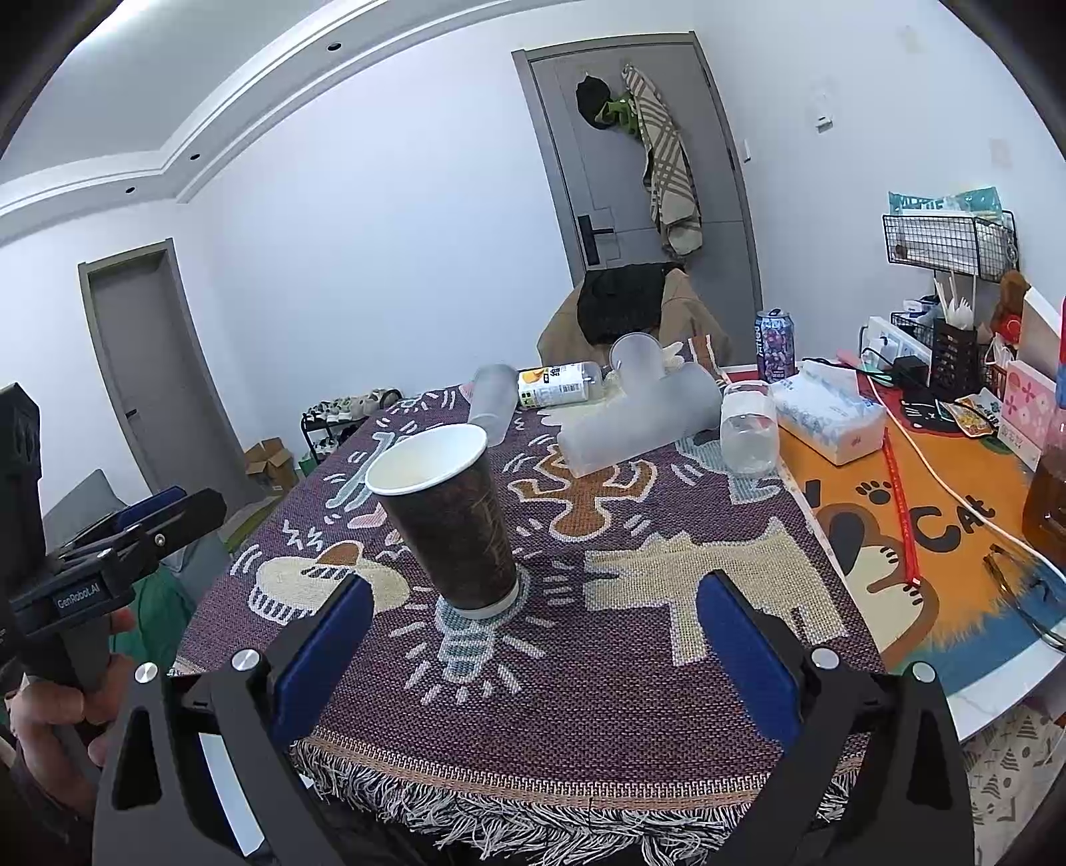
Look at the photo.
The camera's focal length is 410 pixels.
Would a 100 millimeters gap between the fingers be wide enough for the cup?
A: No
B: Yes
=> B
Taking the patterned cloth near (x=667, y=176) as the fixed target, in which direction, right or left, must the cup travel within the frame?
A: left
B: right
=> B
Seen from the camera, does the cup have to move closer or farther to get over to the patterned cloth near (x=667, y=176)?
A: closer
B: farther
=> B
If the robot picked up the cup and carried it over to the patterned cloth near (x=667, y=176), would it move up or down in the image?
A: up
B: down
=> A
